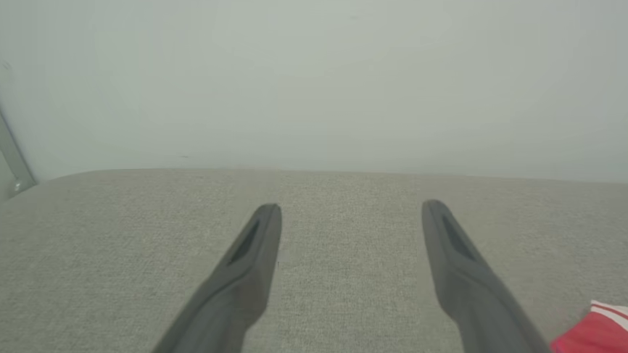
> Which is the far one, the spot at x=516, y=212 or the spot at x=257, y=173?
spot at x=257, y=173
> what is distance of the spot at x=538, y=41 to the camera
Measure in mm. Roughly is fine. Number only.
472
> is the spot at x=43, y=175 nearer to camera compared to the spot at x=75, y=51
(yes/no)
no
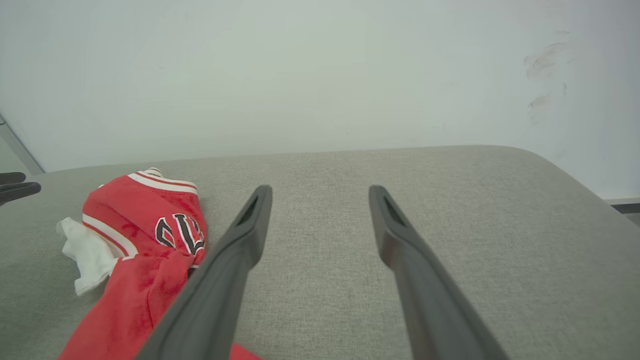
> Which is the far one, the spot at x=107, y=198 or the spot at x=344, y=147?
spot at x=344, y=147
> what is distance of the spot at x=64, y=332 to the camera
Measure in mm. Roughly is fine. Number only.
209
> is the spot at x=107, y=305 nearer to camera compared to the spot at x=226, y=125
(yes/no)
yes
